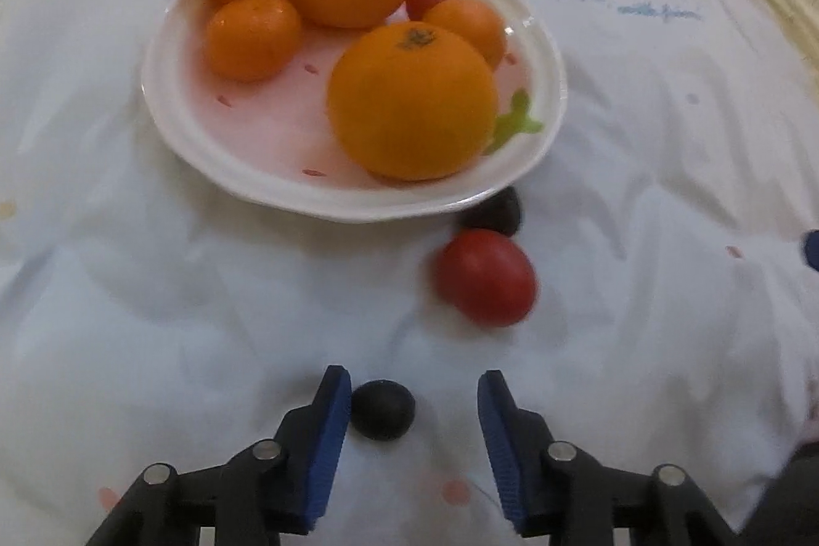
The width across the red cherry tomato seen at (484, 275) works out to 3.8 cm.
The red cherry tomato seen at (484, 275) and the white plate seen at (261, 142) are 10.1 cm apart.
